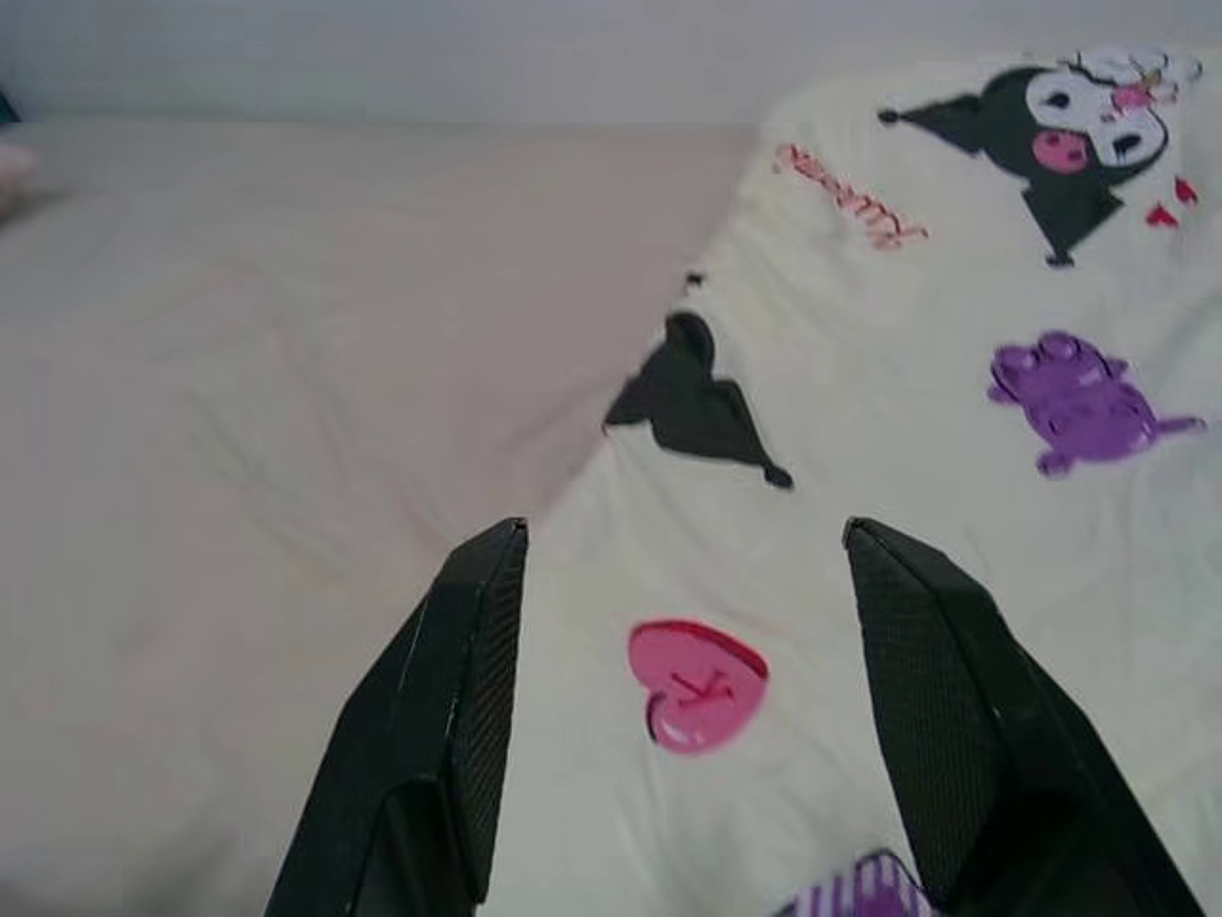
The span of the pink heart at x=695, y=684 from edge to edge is 2.2 in.
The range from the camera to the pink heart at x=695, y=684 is 14.1 in.
